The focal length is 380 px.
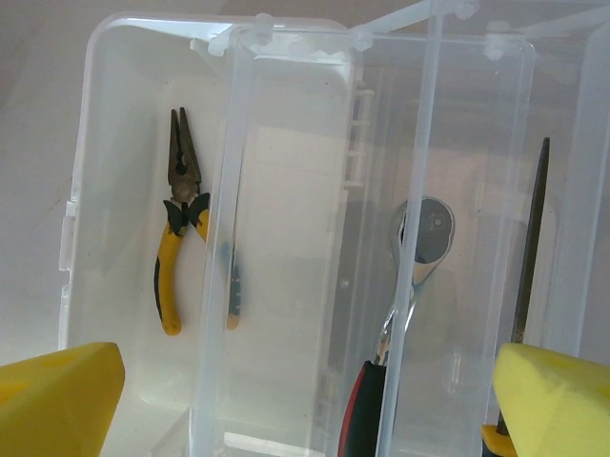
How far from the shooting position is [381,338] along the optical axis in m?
0.18

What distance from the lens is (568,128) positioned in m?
0.24

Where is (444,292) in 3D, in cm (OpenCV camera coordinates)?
(9.5, 4.3, 25.2)

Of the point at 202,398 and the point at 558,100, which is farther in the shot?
the point at 202,398

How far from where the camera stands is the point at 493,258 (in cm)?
24.7

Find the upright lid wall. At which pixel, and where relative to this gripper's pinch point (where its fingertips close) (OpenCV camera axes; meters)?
(221, 238), offset (-0.060, -0.026, 0.175)

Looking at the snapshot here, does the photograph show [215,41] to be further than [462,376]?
No

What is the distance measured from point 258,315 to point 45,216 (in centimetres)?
18.8

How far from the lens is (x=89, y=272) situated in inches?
8.75

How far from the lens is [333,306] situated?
260 millimetres

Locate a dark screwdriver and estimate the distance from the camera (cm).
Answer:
[530,257], 14.0 cm

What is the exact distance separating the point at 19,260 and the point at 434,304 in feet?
1.05

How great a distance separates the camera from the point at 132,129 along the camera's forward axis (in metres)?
0.25

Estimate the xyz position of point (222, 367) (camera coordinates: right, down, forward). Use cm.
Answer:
(-5.9, 10.2, 27.2)

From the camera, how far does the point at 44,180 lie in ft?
0.96

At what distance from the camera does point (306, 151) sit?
26.0 centimetres

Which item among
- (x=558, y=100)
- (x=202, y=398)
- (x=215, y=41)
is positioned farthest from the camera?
(x=202, y=398)

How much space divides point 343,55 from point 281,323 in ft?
0.58

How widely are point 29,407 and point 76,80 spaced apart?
294mm

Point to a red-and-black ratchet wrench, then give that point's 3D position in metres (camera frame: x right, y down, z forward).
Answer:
[417,262], at (0.051, 0.015, 0.167)
